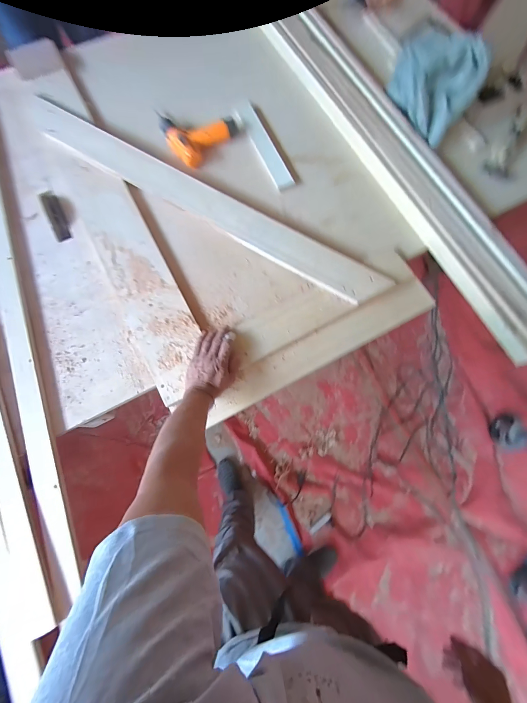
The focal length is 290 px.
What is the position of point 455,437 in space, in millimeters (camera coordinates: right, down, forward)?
(929, 418, 1401)

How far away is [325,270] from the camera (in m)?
0.737

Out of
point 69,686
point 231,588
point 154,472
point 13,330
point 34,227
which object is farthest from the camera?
point 34,227

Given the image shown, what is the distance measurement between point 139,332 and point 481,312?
0.860 meters

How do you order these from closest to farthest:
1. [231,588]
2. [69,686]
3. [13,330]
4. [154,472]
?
[69,686] → [154,472] → [231,588] → [13,330]

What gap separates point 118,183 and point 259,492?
51.01 inches

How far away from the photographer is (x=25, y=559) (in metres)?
0.603

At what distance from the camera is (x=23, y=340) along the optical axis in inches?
27.64

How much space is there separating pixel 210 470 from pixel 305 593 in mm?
612

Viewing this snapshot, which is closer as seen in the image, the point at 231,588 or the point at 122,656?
the point at 122,656

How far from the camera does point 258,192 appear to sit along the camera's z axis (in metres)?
0.820

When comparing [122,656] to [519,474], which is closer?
[122,656]

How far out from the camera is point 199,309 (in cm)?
74.3

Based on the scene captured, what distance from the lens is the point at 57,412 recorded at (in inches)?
26.60

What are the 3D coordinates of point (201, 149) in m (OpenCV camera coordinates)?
(-0.175, -0.572, 0.821)

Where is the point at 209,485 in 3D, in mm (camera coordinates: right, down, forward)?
(-249, 622, 1346)

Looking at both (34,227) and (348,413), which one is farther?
(348,413)

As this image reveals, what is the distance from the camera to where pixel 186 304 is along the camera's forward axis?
28.94 inches

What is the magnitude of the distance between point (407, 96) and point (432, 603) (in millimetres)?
1855

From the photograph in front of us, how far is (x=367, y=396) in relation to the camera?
147.9cm

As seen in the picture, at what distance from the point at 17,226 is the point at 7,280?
0.164m

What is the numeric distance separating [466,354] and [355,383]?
1.904 ft

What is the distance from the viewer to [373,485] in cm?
134.1
